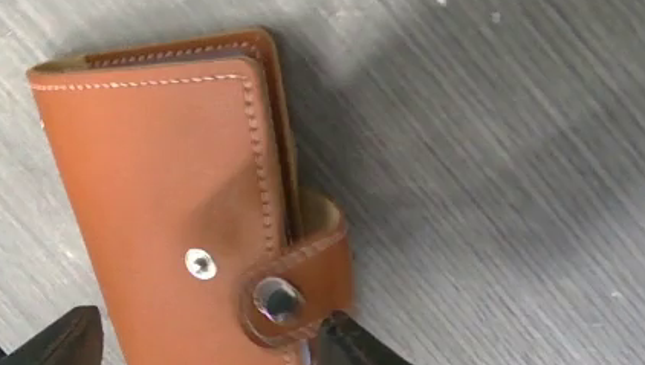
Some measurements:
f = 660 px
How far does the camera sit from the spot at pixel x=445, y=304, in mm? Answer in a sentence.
The distance between the lens and the spot at pixel x=445, y=304 is 179 millimetres.
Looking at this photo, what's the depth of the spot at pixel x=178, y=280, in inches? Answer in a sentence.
Measured from the camera, the spot at pixel x=178, y=280 is 7 inches away.
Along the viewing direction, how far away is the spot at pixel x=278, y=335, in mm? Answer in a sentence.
In camera coordinates, the spot at pixel x=278, y=335 has a depth of 151 millimetres.
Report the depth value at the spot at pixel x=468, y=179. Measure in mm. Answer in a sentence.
The spot at pixel x=468, y=179 has a depth from the camera of 162 millimetres.
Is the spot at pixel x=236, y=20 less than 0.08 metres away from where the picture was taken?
No
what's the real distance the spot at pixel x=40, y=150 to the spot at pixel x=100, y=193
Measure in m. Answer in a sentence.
The distance separating the spot at pixel x=40, y=150 and the spot at pixel x=100, y=193 is roughly 0.05 metres.
